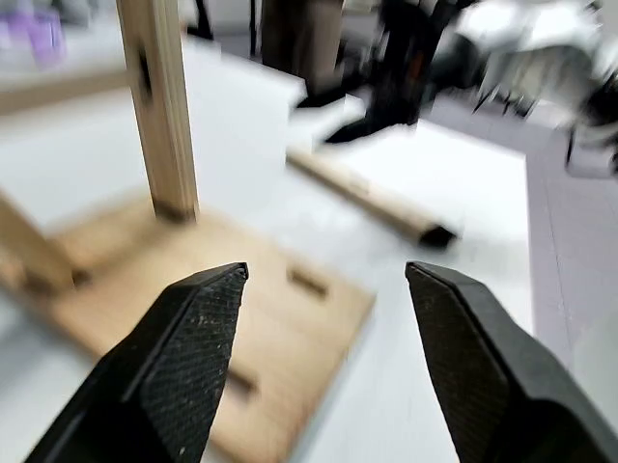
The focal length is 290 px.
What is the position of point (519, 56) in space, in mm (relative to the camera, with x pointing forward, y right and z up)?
(251, 175, 168)

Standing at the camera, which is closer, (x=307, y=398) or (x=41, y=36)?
(x=307, y=398)

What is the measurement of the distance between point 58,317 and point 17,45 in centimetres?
61.0

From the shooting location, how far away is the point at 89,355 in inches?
6.94

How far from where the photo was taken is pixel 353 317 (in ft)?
0.695

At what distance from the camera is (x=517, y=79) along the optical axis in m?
0.264

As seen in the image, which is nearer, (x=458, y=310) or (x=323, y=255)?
(x=458, y=310)

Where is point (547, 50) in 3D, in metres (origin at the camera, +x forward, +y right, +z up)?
(0.244, 0.194, 0.169)

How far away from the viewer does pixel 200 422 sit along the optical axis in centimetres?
6.8

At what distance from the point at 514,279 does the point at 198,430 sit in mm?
328

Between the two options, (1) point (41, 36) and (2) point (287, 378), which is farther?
(1) point (41, 36)

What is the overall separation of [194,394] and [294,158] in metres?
0.350

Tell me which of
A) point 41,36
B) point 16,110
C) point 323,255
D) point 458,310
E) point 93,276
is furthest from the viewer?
point 41,36

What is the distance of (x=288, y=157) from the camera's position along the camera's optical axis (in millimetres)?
387

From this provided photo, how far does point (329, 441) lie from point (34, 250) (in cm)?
19.5

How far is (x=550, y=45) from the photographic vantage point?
0.242m

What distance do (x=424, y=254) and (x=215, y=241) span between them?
0.206m

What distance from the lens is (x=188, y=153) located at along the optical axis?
226 mm

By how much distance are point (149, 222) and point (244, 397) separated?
0.558 feet

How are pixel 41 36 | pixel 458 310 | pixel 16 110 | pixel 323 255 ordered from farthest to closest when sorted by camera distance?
pixel 41 36, pixel 323 255, pixel 16 110, pixel 458 310

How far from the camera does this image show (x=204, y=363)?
0.229 ft

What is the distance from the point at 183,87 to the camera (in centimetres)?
20.4

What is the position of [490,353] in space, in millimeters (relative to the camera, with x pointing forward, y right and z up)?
(56, 33, -20)
